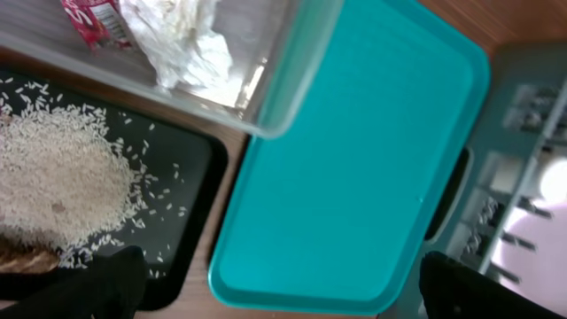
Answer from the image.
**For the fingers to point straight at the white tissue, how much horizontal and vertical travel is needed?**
left by 8.5 centimetres; up by 7.0 centimetres

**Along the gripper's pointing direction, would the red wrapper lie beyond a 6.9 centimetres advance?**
yes

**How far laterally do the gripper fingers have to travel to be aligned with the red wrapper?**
left by 13.3 centimetres

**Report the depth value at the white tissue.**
~21.6 centimetres

